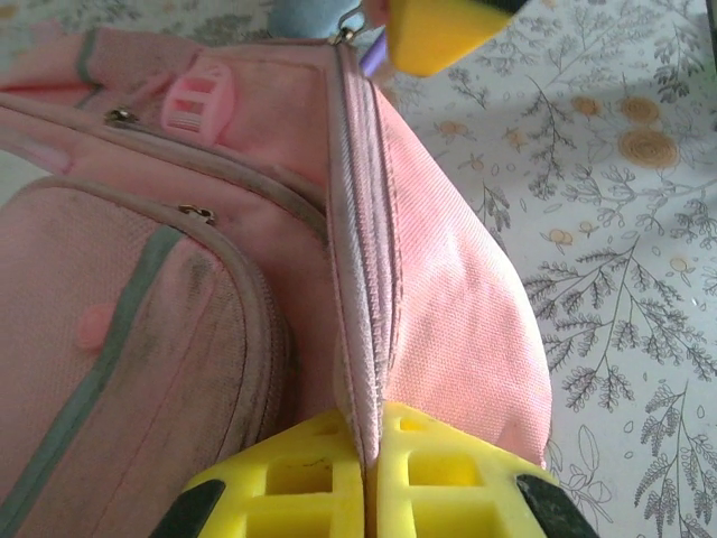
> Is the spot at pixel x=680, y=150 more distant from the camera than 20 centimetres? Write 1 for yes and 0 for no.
1
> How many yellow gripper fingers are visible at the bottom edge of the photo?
Two yellow gripper fingers are visible at the bottom edge.
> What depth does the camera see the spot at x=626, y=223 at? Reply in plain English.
Around 27.0 centimetres.
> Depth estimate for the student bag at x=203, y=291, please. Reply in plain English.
It's roughly 11.2 centimetres from the lens.
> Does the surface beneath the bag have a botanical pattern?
Yes, it does.
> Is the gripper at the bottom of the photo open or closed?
Closed, pinching the bag's fabric
